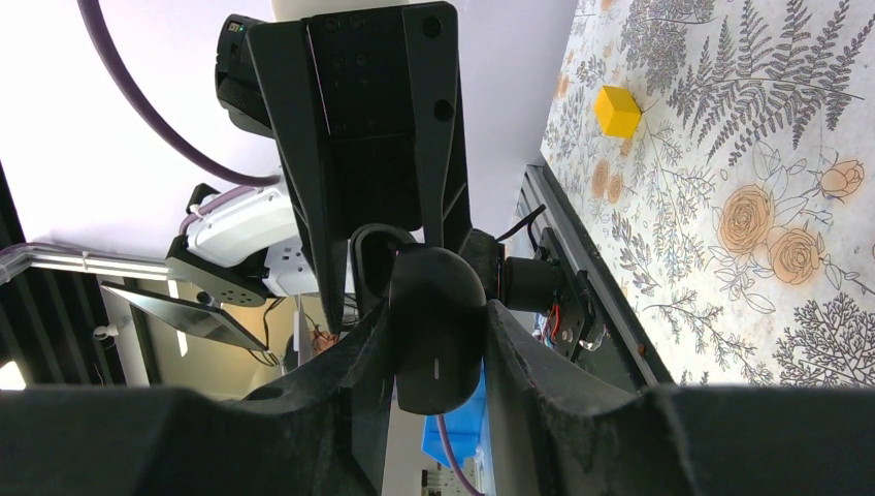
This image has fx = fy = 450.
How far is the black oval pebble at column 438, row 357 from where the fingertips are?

From the end effector fingertips to the black oval pebble at column 438, row 357 it is 2.5 centimetres.

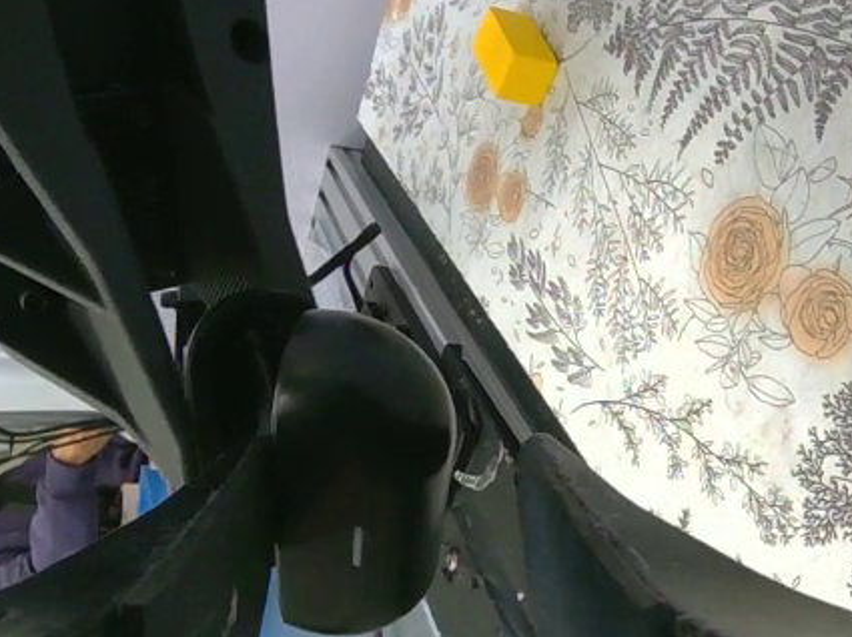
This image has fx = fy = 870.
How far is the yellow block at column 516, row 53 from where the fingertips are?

From the end effector fingertips to the yellow block at column 516, row 53 it is 31.2 centimetres.

